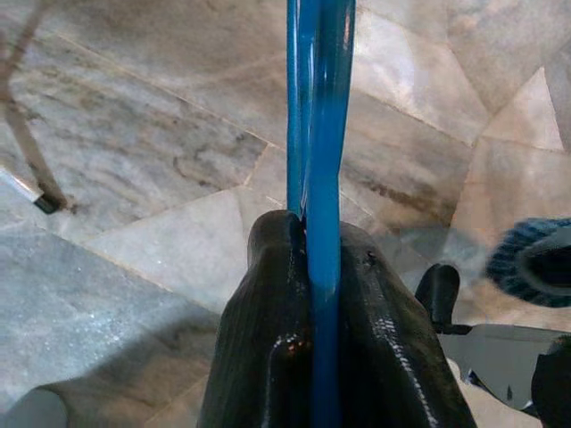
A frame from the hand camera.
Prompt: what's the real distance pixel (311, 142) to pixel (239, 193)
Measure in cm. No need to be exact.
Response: about 58 centimetres

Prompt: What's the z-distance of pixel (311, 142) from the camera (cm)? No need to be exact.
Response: about 7 centimetres

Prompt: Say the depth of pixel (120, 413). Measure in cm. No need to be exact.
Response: about 61 centimetres

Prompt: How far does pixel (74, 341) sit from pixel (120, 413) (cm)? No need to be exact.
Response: about 14 centimetres

